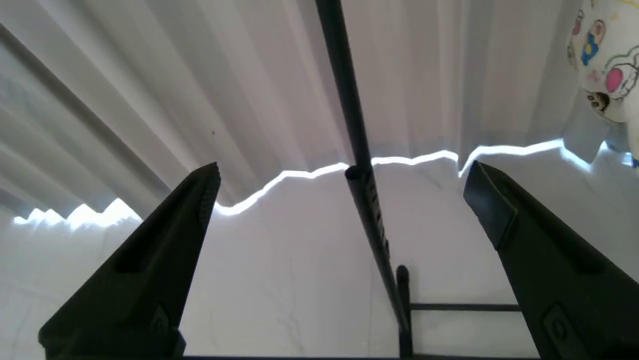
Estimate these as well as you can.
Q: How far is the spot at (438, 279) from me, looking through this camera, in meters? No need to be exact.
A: Roughly 0.99 meters.
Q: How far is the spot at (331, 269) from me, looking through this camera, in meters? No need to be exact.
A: Roughly 1.09 meters.
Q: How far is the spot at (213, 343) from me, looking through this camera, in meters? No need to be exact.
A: Roughly 1.06 meters.
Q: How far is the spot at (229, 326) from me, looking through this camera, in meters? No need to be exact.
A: Roughly 1.07 meters.
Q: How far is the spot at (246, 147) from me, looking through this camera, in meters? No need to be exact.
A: Roughly 1.19 meters.
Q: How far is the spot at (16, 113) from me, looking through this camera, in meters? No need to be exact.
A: Roughly 1.00 meters.
